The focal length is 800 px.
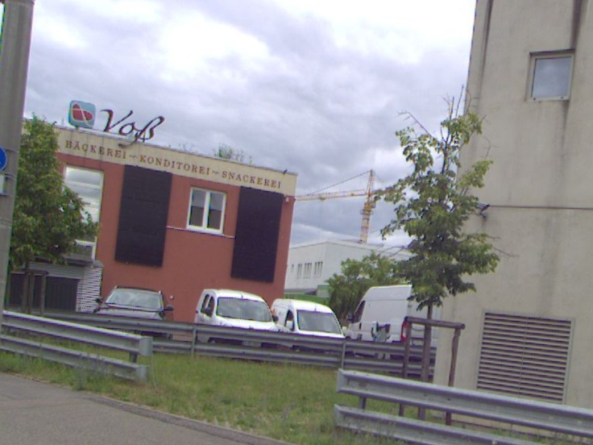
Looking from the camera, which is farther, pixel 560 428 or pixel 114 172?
pixel 114 172

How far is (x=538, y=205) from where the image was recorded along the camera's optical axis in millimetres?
13251

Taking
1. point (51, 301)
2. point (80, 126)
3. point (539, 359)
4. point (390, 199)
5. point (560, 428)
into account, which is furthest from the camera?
point (80, 126)

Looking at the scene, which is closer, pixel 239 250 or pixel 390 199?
pixel 390 199

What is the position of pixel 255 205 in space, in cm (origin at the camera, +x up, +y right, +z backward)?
(59, -155, -3229)

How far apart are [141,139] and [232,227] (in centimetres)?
452

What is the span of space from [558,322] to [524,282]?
2.98 feet

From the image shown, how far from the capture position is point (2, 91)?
543 inches

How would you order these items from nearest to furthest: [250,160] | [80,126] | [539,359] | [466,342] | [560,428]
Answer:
[560,428] < [539,359] < [466,342] < [80,126] < [250,160]

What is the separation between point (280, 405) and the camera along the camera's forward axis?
13.2 meters

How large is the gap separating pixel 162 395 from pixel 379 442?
4.04 meters

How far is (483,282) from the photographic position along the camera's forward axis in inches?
536

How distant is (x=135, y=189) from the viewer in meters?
31.1

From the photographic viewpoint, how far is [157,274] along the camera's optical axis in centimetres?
3113

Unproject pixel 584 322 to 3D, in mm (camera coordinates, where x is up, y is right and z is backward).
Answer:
(-1531, 4665, -12377)

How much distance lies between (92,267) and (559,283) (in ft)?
70.5

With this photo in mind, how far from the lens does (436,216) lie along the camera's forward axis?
34.4 ft

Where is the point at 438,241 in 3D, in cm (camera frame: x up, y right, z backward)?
(-25, 202, -1122)

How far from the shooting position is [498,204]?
44.8 feet

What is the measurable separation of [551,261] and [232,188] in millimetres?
20484

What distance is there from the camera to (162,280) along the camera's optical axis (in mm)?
31166

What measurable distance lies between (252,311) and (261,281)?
8.81 m

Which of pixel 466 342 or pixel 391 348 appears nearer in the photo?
pixel 466 342
